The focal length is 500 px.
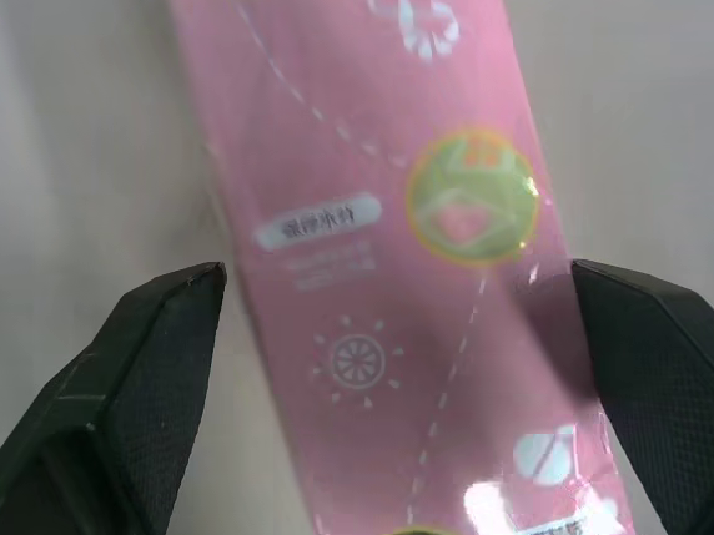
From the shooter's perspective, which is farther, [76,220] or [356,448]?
[76,220]

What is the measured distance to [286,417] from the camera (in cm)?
8.7

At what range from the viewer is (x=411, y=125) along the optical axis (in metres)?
0.087

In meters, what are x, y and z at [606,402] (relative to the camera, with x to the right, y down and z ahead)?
(0.043, 0.024, 0.086)

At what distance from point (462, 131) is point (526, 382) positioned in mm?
47

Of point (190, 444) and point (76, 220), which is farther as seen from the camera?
point (76, 220)

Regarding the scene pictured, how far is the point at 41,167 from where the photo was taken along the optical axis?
0.112 meters

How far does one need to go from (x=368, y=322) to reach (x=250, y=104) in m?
0.044

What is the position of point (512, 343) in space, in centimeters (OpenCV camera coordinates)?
(2.8, 1.4, 8.9)

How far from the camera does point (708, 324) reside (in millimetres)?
68

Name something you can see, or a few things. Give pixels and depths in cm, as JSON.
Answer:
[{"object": "packet", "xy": [391, 242], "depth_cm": 8.7}]

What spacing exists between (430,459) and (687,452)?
0.128 feet

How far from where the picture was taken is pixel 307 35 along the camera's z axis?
0.282 feet

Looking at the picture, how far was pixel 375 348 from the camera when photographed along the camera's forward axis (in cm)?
8.7

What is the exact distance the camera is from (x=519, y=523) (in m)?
0.088

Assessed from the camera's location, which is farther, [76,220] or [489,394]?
[76,220]

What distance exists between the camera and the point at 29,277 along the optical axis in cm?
11.0

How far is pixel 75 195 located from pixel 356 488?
89 millimetres
